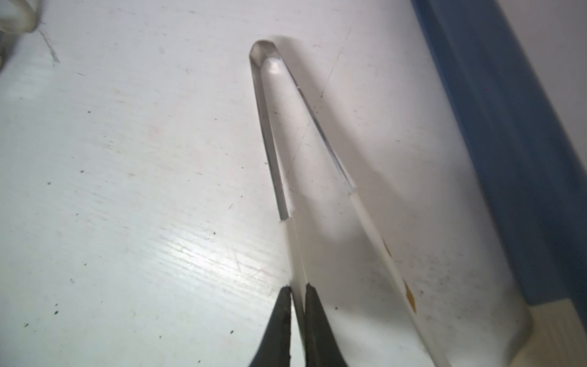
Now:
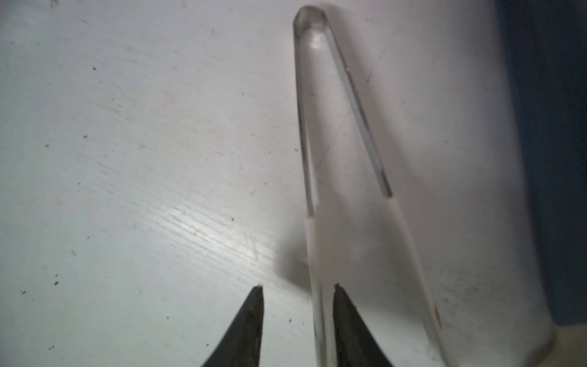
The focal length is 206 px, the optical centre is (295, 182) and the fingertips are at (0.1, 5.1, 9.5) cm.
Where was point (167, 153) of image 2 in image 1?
[153, 179]
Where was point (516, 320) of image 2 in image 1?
[492, 306]
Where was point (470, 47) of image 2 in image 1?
[406, 57]
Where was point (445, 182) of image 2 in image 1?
[403, 178]
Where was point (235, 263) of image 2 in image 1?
[220, 276]
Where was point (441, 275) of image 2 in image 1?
[413, 267]
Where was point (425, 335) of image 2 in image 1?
[411, 331]
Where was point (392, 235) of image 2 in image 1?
[360, 231]
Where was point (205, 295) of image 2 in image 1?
[194, 310]
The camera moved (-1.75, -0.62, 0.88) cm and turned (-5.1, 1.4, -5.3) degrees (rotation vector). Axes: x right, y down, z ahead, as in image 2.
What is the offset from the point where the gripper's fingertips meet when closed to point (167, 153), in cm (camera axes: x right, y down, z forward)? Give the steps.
In image 1: (153, 179)
Lens distortion: small
With the camera's turn undone = (153, 179) rotated by (5.1, -1.4, 5.3) degrees = (146, 147)
Parallax in x = 146 - 167 = -21 px
Pixels from centre = 146 - 295 = -149 px
Depth = (focal length × move right - pixels from centre × move ahead) / parallax = (206 × (-1.75) - (-149) × 0.88) / (-21) = (-360.5 - (-131.12)) / (-21) = -229.38 / (-21) = 10.9 cm
Right of the camera = (x - centre x) × depth / focal length = (167 - 295) × 10.9 / 206 = -6.8 cm
Down from the camera = (y - centre y) × depth / focal length = (153 - 182) × 10.9 / 206 = -1.5 cm
From the fingertips = (right, down, depth) - fingertips = (-6.8, -1.5, 10.9) - (0.1, 5.1, 9.5) = (-6.9, -6.6, 1.4) cm
Between the fingers? no
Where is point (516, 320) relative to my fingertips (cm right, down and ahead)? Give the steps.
In image 1: (492, 306)
Lens distortion: small
With the camera's turn undone = (492, 306) rotated by (5.1, -1.4, 5.3) degrees = (463, 296)
Parallax in x = 463 - 516 = -53 px
Pixels from centre = 463 - 295 = 168 px
Depth = (focal length × move right - pixels from centre × move ahead) / parallax = (206 × (-1.75) - 168 × 0.88) / (-53) = (-360.5 - 147.84) / (-53) = -508.34 / (-53) = 9.6 cm
Right of the camera ≈ 10.3 cm
Down from the camera ≈ 6.0 cm
From the fingertips = (right, down, depth) - fingertips = (10.3, 6.0, 9.6) - (0.1, 5.1, 9.5) = (10.2, 0.9, 0.1) cm
Between the fingers? no
